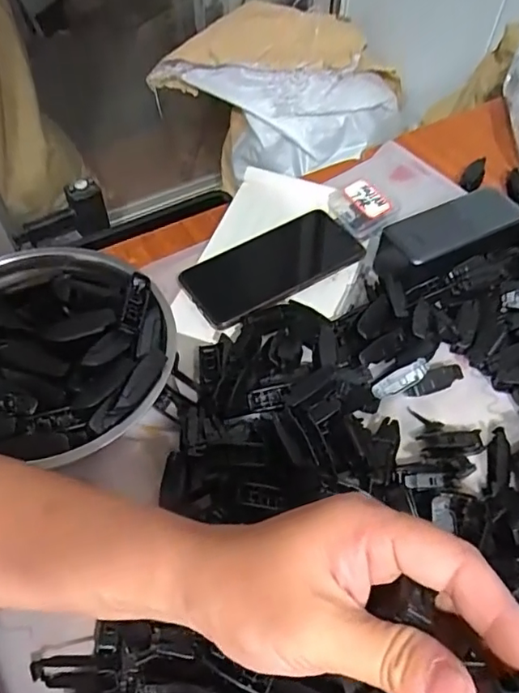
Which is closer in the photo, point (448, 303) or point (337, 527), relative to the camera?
point (337, 527)

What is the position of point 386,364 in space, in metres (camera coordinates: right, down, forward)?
(0.108, 0.016, 0.458)

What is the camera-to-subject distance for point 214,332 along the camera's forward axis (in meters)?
0.470

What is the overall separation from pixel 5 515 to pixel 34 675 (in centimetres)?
14.4

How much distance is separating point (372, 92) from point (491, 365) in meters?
0.808

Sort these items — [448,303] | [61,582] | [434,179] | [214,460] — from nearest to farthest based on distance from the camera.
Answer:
[61,582] < [214,460] < [448,303] < [434,179]

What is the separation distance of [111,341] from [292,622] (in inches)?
10.72

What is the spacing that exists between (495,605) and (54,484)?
0.195 metres

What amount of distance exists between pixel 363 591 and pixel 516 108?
63.3 cm

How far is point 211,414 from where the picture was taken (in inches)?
15.44

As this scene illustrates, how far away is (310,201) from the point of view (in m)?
0.547

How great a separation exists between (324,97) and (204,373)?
0.824 m

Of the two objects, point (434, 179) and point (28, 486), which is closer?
point (28, 486)

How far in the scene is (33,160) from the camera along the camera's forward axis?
4.126 feet

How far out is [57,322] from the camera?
40.1 centimetres

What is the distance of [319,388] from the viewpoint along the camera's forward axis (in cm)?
39.4

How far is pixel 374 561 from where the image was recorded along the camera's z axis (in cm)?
17.1

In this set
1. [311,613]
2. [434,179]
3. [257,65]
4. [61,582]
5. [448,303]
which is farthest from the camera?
[257,65]

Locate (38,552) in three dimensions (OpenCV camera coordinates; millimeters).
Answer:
(-96, 89, 221)

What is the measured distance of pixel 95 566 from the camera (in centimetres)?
21.3

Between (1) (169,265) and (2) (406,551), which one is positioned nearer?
(2) (406,551)

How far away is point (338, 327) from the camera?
1.509 feet

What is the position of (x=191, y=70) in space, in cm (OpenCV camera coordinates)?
(-13.2, -52.5, 107.0)
